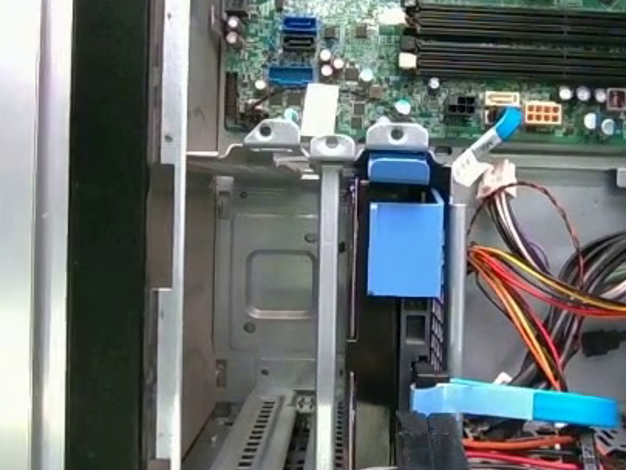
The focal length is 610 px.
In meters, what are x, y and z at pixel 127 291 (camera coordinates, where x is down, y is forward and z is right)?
(0.014, 0.158, -0.045)

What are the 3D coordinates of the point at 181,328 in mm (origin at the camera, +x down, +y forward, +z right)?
(24, 165, -34)

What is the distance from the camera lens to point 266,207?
1.071ft

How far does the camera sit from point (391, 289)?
170 millimetres

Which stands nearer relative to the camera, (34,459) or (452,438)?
(452,438)

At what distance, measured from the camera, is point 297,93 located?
12.02 inches

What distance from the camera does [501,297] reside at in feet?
0.834

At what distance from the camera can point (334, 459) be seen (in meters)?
0.178

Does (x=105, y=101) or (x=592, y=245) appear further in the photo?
(x=592, y=245)

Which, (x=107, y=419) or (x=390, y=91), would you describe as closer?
(x=107, y=419)

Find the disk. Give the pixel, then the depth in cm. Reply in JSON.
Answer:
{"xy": [404, 249], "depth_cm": 16.9}

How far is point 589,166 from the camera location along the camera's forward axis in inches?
12.22

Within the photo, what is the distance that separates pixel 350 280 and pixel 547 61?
18.7 centimetres

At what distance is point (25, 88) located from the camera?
15.6 centimetres

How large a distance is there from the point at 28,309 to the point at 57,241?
0.018 m

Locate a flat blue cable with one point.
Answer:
(517, 407)

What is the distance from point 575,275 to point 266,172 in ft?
0.533

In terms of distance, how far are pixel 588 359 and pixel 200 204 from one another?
0.725 feet

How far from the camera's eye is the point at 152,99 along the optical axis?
0.517ft
